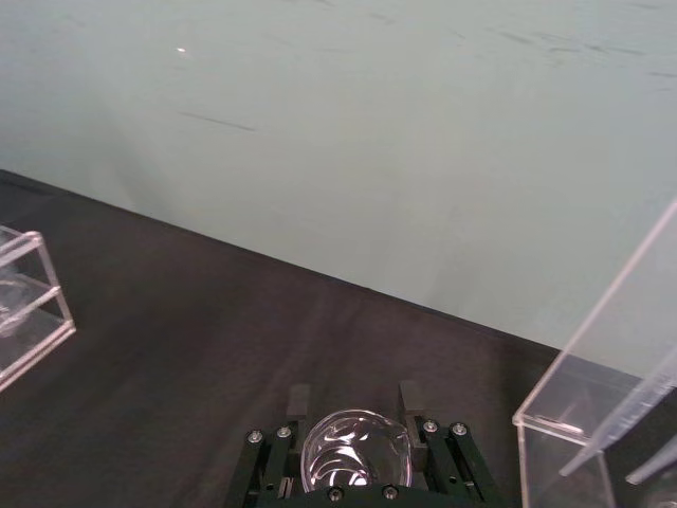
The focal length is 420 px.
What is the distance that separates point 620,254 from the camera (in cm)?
51.3

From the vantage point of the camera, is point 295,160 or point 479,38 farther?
point 295,160

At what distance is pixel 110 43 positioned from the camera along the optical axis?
2.000 ft

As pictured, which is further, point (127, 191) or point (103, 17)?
point (127, 191)

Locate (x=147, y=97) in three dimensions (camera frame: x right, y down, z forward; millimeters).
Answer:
(-292, -243, 639)

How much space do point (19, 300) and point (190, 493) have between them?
0.446ft

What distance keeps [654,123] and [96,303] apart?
1.751 ft

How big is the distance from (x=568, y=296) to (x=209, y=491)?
0.538 m

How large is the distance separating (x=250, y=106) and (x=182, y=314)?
0.392m

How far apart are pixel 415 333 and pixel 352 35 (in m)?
0.365

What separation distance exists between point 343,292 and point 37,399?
0.202 metres

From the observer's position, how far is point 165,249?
336 millimetres

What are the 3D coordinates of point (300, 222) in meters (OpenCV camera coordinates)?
(-0.058, -0.052, 0.677)

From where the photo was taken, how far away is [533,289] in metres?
0.590

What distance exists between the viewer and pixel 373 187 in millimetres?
591

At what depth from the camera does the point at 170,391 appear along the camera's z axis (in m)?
0.241

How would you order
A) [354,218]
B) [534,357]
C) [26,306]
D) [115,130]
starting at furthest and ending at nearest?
[115,130] → [354,218] → [534,357] → [26,306]

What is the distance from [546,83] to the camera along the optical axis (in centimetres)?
43.6

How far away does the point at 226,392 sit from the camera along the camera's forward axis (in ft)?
0.804

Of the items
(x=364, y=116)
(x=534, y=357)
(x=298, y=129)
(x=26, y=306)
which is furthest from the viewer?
(x=298, y=129)

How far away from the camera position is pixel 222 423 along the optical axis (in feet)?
0.752

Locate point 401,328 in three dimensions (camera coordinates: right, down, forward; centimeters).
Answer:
(4.7, 5.3, 30.2)

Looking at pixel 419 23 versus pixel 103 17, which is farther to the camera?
pixel 103 17
